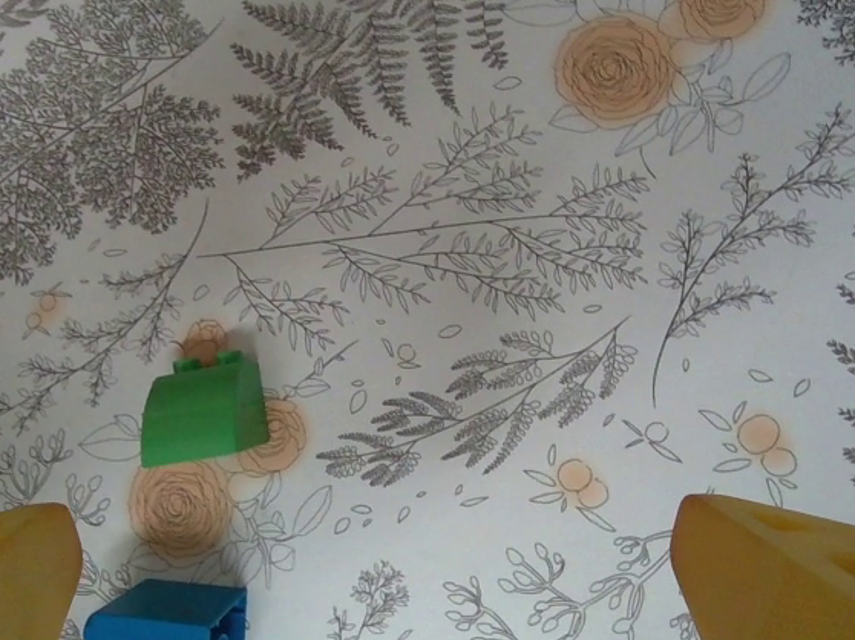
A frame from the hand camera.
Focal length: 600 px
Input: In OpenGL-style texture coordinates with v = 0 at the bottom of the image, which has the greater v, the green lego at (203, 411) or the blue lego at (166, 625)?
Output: the green lego
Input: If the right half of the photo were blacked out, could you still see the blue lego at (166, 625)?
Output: yes
